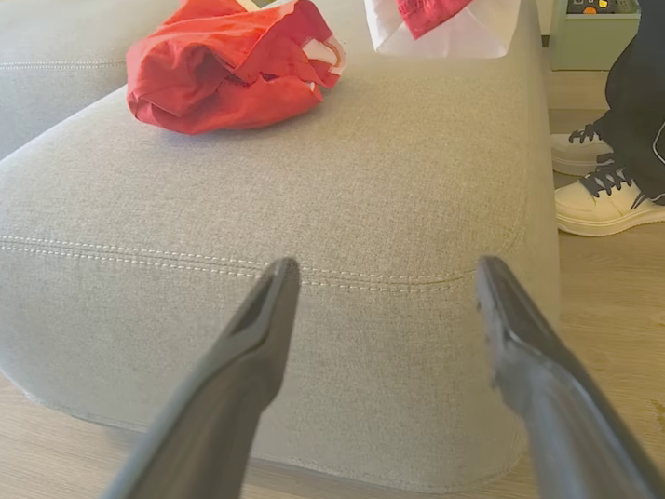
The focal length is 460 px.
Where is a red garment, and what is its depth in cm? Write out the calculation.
Pixel: (227, 70)
Endpoints: (127, 58), (343, 58)
Size in the image = 343 - 127 = 216 px
Physical size: about 18.0 cm
Depth = focal length * physical size / size in the image = 460 * 18.0 / 216 = 38.3 cm
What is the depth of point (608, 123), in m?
0.832
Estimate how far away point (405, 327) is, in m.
0.297
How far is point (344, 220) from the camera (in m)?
0.319
